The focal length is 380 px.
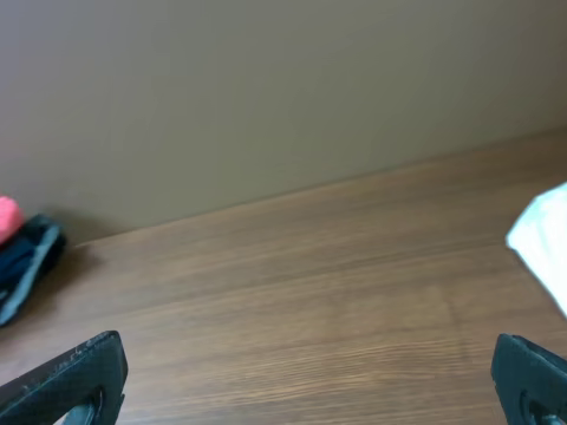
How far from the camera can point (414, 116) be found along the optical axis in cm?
56.0

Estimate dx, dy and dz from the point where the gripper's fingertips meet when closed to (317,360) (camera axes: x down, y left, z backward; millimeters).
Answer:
(93, -21, -233)

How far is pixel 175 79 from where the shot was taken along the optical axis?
0.562 m

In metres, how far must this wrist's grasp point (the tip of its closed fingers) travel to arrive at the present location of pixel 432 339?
0.252

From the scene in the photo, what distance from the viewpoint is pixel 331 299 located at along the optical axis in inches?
15.34

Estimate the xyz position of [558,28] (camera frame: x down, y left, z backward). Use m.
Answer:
(-0.248, -0.370, -0.480)

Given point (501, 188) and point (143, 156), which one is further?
point (143, 156)

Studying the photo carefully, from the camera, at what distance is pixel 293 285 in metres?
0.429

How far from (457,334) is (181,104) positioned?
48.0 centimetres

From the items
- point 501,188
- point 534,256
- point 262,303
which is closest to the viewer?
point 534,256

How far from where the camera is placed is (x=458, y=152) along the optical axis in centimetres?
58.0

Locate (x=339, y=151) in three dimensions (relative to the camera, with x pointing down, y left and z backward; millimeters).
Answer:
(-96, -90, -599)

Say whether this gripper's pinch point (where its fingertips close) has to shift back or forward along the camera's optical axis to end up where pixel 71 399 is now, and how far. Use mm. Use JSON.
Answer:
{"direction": "back", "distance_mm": 18}

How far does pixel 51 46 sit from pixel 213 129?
23.9cm

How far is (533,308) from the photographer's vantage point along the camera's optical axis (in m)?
0.298

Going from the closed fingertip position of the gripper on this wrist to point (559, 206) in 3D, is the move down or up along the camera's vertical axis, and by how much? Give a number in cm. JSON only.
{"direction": "up", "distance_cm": 4.2}

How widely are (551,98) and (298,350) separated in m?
0.513

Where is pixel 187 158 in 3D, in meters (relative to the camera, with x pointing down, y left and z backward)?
(-0.086, 0.152, -0.627)

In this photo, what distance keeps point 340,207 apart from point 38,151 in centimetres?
48.8

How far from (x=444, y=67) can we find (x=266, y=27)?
254 millimetres

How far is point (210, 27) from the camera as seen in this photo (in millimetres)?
520

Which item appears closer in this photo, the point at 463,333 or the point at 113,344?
the point at 113,344

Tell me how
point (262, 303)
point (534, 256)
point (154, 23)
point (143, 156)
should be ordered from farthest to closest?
point (143, 156) → point (154, 23) → point (262, 303) → point (534, 256)

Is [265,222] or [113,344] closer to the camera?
[113,344]

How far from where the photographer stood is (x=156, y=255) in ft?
1.957

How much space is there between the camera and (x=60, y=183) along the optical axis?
670mm

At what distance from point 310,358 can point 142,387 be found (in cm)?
16.3
